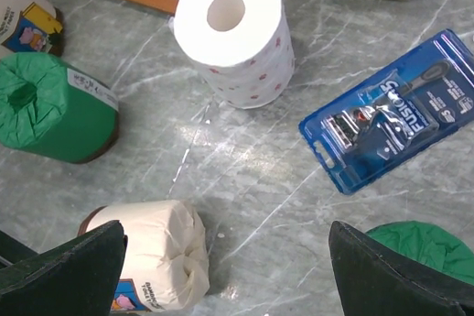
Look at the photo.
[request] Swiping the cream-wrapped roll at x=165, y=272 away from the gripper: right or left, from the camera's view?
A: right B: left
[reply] B
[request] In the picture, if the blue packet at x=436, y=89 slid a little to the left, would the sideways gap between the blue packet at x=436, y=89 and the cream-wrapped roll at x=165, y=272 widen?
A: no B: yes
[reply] A
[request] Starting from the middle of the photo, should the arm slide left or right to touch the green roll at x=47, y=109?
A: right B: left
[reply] B
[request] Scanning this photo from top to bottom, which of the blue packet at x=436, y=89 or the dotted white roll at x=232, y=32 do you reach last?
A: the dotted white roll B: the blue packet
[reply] B
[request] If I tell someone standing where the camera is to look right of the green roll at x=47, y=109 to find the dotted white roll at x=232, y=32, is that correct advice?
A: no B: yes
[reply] B
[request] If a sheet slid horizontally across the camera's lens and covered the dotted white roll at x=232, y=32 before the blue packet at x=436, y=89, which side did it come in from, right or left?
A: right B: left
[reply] B
